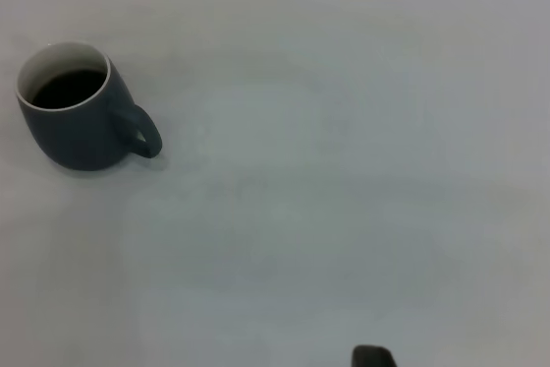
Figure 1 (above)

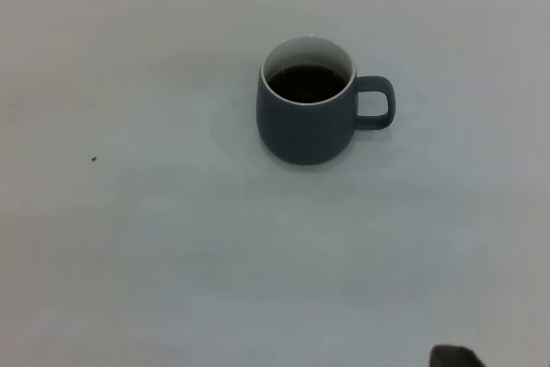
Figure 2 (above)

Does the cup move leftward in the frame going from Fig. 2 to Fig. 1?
yes
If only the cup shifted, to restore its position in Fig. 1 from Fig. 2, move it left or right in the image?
left
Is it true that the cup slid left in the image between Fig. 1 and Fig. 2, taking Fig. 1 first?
no
